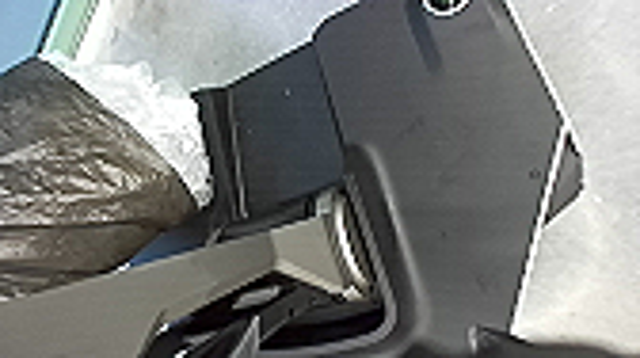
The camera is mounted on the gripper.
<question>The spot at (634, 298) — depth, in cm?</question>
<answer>That's 52.4 cm.</answer>
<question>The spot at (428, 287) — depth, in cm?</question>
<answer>That's 37.3 cm.</answer>
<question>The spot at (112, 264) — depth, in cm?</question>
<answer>That's 37.8 cm.</answer>
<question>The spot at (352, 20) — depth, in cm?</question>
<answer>That's 44.8 cm.</answer>
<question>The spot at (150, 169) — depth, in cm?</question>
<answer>That's 39.1 cm.</answer>
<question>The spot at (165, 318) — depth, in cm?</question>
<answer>That's 18.0 cm.</answer>
